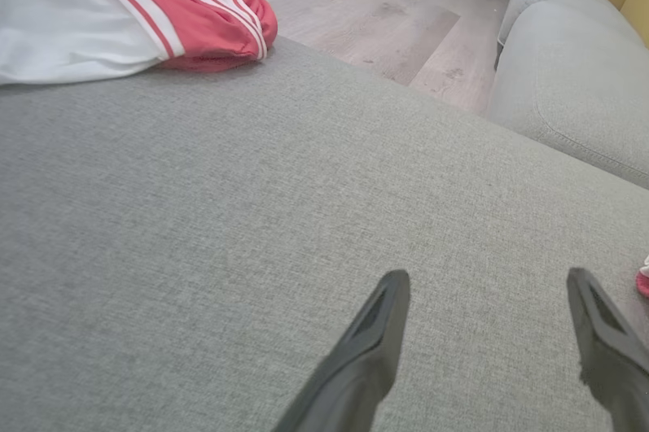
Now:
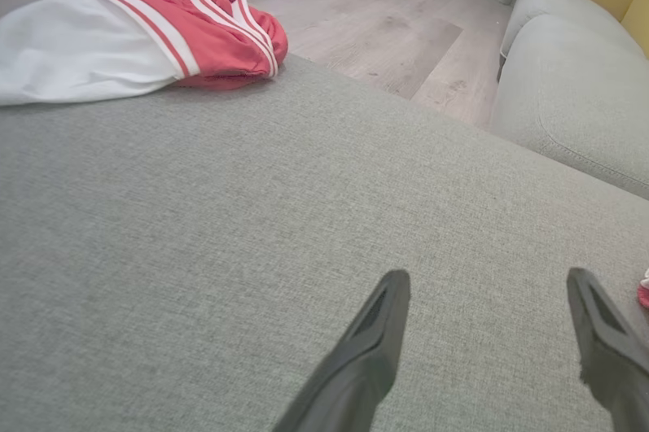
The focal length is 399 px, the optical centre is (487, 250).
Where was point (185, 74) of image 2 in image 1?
[169, 55]
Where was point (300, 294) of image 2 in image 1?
[286, 281]
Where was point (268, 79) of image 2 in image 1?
[256, 61]
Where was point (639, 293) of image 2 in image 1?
[638, 281]
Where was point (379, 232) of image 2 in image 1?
[370, 218]
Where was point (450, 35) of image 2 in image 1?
[447, 22]
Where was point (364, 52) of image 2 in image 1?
[359, 39]
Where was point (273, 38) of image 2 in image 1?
[261, 19]
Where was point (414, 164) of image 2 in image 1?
[407, 149]
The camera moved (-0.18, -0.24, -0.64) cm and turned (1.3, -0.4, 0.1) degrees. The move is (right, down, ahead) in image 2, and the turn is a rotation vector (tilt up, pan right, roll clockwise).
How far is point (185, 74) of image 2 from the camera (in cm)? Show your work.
In image 1: (169, 55)
Lens distortion: too large to triangulate
Depth by eye ≈ 26.0 cm
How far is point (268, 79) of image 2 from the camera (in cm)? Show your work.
In image 1: (256, 61)
Lens distortion: small
With the camera's turn undone = (256, 61) rotated by (-1.3, 0.4, -0.1) degrees = (262, 73)
Disparity in x = 262 − 268 = -6 px, too small to triangulate
Depth by eye ≈ 32.8 cm
